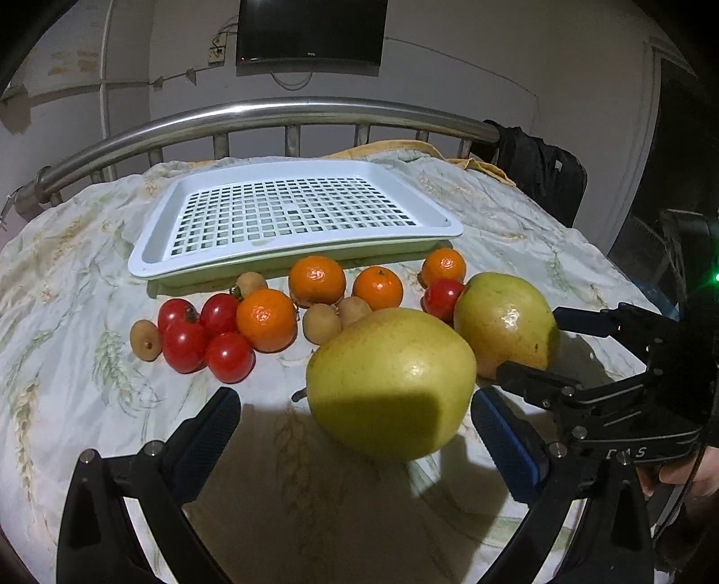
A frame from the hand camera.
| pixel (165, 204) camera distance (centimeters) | 25 |
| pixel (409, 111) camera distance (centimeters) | 46 |
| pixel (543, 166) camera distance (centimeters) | 59 |
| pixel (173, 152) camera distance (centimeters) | 108 |
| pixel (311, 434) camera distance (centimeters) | 13 |
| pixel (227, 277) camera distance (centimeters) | 20 |
